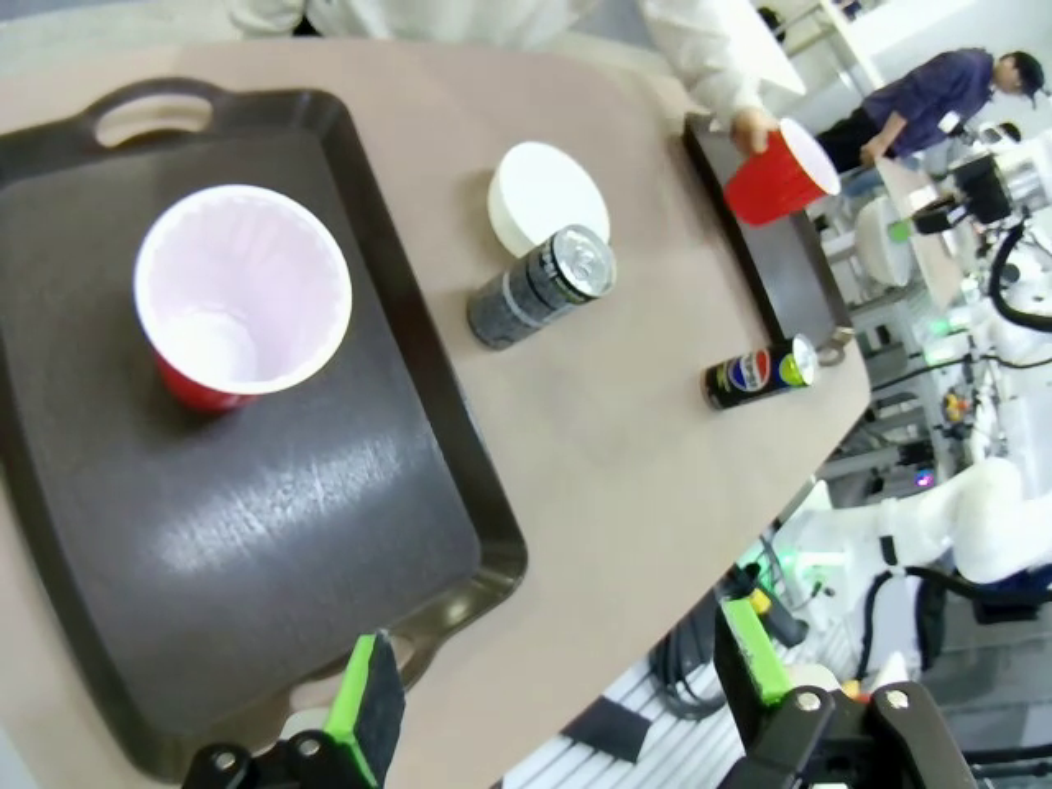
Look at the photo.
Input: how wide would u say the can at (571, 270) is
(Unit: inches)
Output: Around 1.8 inches across.
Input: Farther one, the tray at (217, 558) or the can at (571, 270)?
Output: The can, I'd say.
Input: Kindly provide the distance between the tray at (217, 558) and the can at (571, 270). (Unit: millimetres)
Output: approx 270 millimetres
